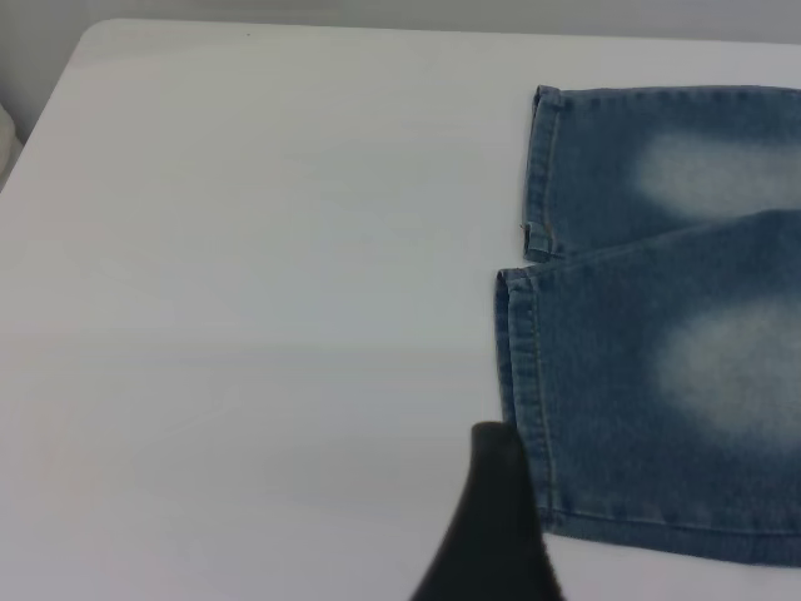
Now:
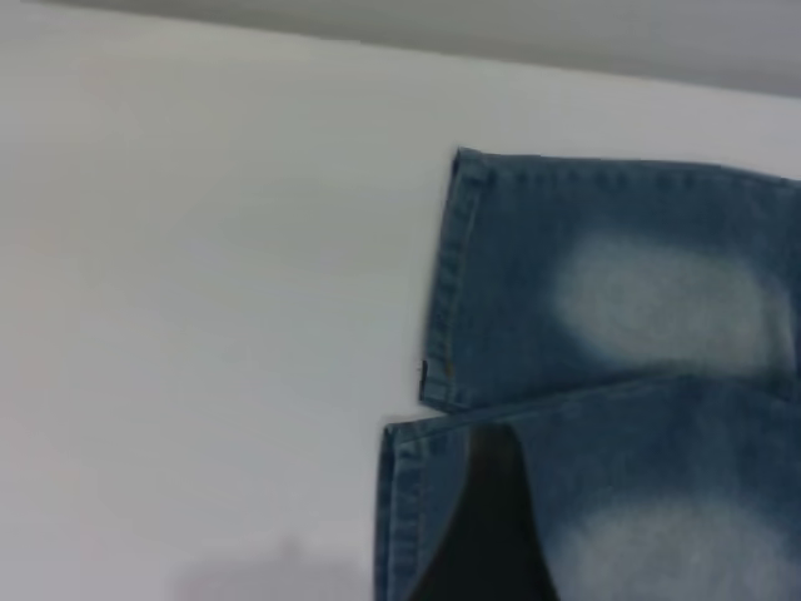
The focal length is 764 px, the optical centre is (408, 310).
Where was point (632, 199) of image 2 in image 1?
[694, 110]
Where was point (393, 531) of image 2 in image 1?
[513, 346]
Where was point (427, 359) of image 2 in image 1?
[529, 223]
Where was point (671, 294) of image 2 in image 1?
[741, 170]
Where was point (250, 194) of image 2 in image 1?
[371, 130]
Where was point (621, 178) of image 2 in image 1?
[682, 97]
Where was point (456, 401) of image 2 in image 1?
[557, 252]
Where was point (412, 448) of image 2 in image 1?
[524, 283]
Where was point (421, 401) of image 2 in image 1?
[526, 256]
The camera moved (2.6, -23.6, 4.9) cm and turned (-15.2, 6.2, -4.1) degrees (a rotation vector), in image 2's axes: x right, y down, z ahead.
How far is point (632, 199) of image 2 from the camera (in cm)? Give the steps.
Same point in image 1: (694, 110)
Lens distortion: small
With the camera's turn undone = (694, 110) rotated by (15.2, -6.2, 4.1) degrees = (650, -95)
Shift in y = -95 - 199 = -294 px
Pixels from centre = -95 - 310 = -405 px
Depth = (focal length * move down - pixels from centre * move ahead) / shift = (764 * (-23.6) - (-405) * 4.9) / (-294) = (-18030.4 - (-1984.5)) / (-294) = -16045.9 / (-294) = 54.6 cm
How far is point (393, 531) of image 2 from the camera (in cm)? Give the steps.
Same point in image 1: (513, 346)
Lens distortion: small
With the camera's turn undone = (513, 346) rotated by (15.2, -6.2, 4.1) degrees = (435, 146)
Shift in y = 146 - 531 = -385 px
Pixels from centre = 146 - 310 = -164 px
Depth = (focal length * move down - pixels from centre * move ahead) / shift = (764 * (-23.6) - (-164) * 4.9) / (-385) = (-18030.4 - (-803.6)) / (-385) = -17226.8 / (-385) = 44.7 cm
